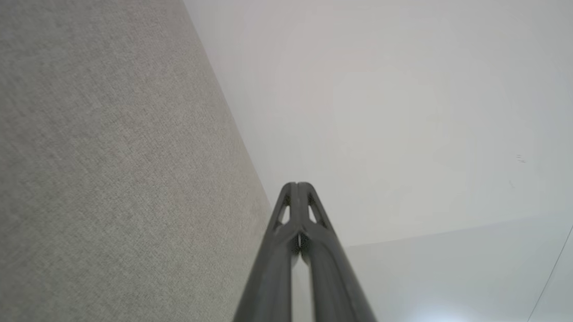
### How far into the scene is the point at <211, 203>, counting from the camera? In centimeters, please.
26.3 centimeters.

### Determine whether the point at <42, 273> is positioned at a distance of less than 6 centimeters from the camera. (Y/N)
N.

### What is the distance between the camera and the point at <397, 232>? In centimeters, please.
76.5 centimeters.

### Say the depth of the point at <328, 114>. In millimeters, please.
594 millimeters.

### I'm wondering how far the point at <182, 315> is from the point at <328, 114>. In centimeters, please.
48.9 centimeters.

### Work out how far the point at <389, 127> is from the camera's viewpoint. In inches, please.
23.1 inches.

